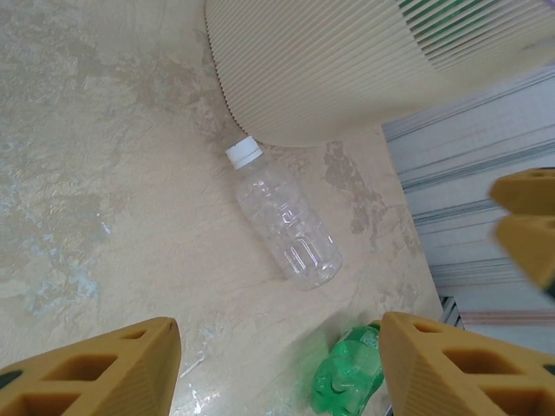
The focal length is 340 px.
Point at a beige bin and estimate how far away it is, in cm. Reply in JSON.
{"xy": [315, 71], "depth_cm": 28.7}
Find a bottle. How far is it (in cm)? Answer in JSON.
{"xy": [272, 201], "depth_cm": 33.9}
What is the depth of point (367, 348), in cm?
36.6
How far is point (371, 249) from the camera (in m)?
0.518
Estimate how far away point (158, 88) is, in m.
0.314
